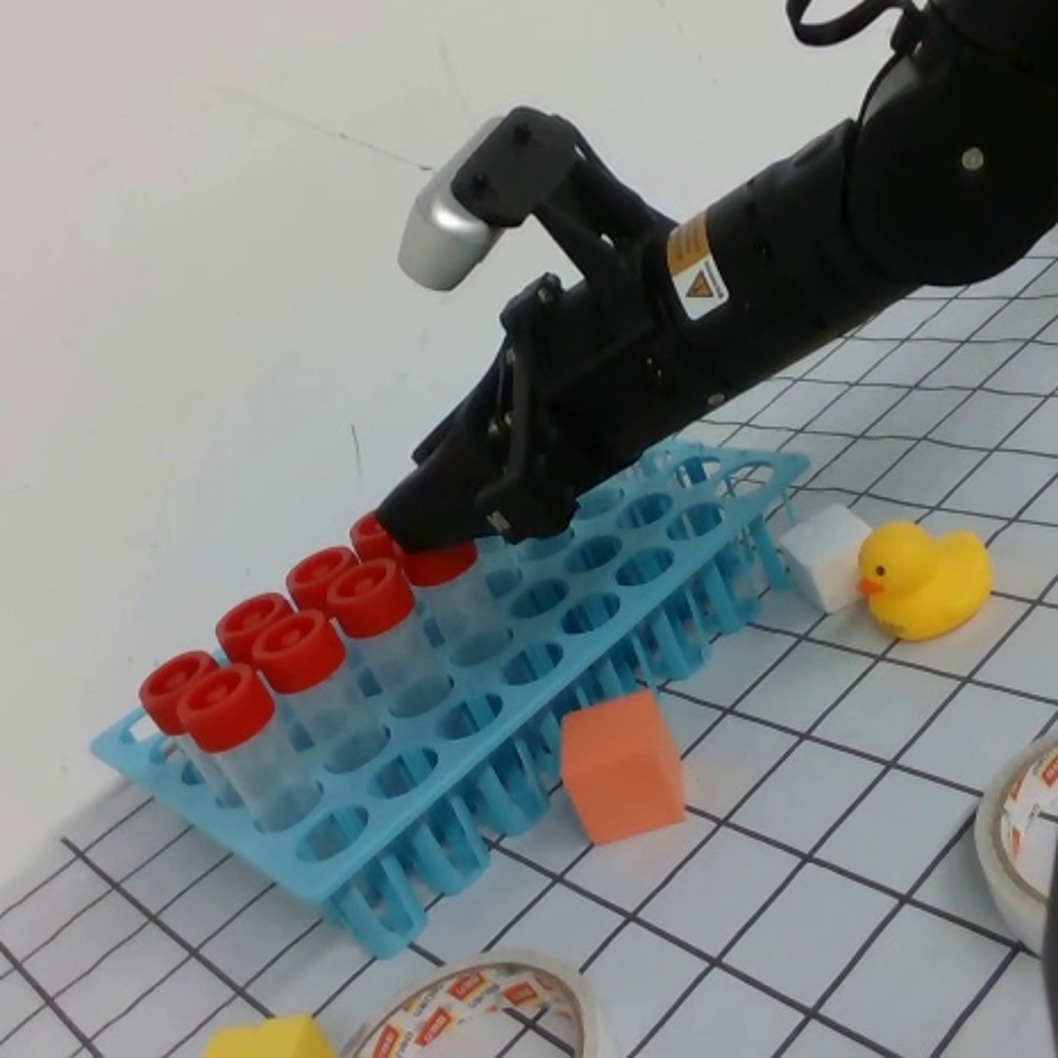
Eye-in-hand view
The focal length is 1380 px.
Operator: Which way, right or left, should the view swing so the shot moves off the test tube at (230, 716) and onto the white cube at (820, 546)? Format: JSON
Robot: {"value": "right"}
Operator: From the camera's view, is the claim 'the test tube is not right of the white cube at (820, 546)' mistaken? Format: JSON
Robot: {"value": "no"}
